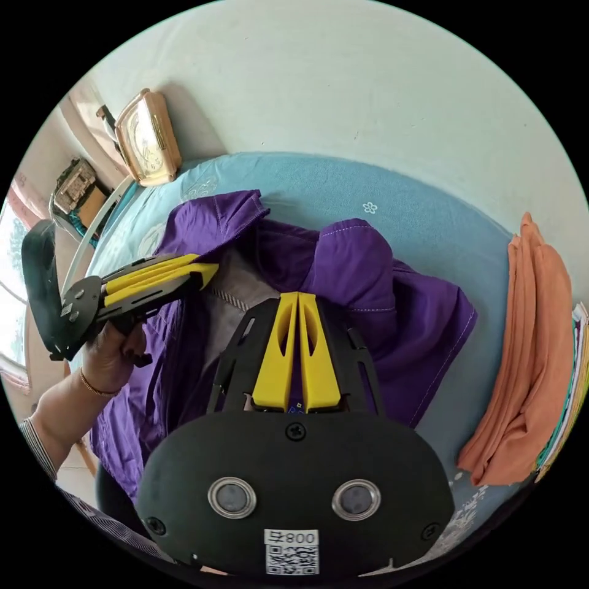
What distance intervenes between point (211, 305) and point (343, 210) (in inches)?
10.12

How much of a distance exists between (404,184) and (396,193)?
0.04 meters

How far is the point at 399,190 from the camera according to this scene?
0.845ft

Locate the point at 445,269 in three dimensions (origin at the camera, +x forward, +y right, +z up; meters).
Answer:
(0.199, 0.223, 0.046)

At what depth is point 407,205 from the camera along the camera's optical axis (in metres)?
0.24

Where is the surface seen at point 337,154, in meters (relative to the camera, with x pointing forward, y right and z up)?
(0.325, 0.100, 0.355)

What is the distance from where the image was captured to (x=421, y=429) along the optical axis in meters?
0.14

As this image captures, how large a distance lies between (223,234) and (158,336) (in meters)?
0.21

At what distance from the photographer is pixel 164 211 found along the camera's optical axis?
1.291ft

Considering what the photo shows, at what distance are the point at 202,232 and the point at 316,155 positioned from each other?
33.3 cm

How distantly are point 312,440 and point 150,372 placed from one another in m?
0.34

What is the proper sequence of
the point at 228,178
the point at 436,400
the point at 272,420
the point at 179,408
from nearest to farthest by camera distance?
the point at 272,420
the point at 436,400
the point at 179,408
the point at 228,178

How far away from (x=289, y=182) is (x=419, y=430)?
47.2 centimetres

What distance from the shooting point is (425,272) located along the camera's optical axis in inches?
8.08

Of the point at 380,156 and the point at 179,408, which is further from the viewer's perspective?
the point at 380,156

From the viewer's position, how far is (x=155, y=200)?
1.442 feet

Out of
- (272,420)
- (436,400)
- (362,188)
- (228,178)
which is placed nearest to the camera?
(272,420)

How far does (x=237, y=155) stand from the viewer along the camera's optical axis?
0.41 m

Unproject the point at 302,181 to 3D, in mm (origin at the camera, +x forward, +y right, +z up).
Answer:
(305, 11, 245)

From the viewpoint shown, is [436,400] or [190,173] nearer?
[436,400]

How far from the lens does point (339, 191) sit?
279 mm

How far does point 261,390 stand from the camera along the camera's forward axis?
0.06 m

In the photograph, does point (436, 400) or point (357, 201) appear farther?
point (357, 201)
